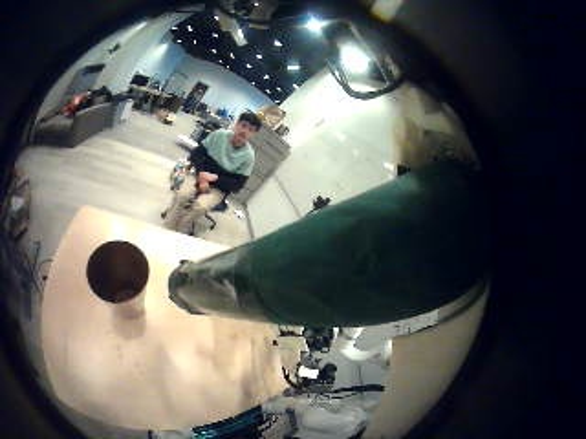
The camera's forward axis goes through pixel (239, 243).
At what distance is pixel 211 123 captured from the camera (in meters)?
2.693

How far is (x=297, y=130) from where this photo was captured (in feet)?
6.268

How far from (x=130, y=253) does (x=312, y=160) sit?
2.089 m

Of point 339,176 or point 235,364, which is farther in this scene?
point 339,176

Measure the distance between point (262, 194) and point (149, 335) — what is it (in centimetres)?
235.5

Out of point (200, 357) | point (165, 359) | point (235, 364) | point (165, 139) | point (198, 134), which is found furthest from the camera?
point (198, 134)

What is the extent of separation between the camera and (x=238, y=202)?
2.648 m

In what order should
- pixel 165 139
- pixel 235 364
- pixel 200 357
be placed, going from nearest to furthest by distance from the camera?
pixel 200 357 < pixel 235 364 < pixel 165 139

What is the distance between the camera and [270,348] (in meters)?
0.532

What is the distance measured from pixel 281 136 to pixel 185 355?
103.73 inches

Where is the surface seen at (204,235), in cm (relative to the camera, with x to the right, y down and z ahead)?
(-46.3, -10.5, 163.6)

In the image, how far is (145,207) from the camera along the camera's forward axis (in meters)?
1.311

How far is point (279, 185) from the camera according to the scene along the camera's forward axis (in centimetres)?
197.4

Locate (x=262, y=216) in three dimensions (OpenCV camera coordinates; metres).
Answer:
(0.324, -0.422, 2.108)

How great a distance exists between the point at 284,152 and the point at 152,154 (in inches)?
88.59

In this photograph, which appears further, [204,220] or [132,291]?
[204,220]

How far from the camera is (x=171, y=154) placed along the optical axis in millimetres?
2177

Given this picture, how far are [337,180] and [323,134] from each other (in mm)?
938

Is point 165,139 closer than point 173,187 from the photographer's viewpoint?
No

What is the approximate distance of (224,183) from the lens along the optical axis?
1.224 meters

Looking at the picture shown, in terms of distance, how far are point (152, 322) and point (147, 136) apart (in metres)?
3.472

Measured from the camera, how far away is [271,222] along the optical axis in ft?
6.253

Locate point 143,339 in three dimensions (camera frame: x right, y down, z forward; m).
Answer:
(-0.290, 0.284, 0.293)
